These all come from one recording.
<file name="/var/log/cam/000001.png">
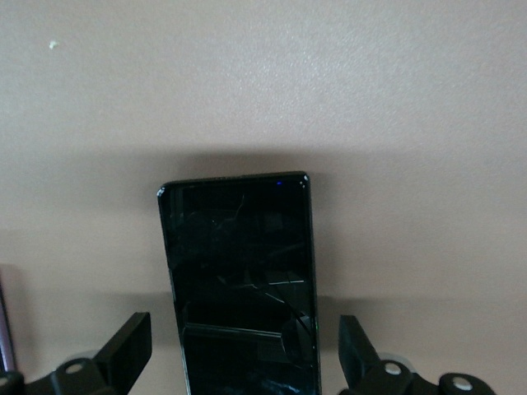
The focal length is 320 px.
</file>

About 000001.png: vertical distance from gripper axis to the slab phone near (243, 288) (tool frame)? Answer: 2.6 cm up
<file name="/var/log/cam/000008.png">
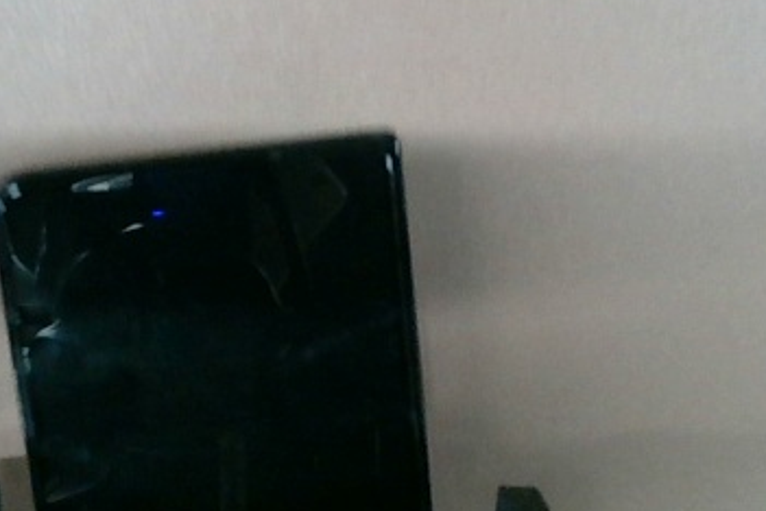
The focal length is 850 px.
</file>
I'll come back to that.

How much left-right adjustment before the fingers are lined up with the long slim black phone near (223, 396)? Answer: 0.3 cm to the left
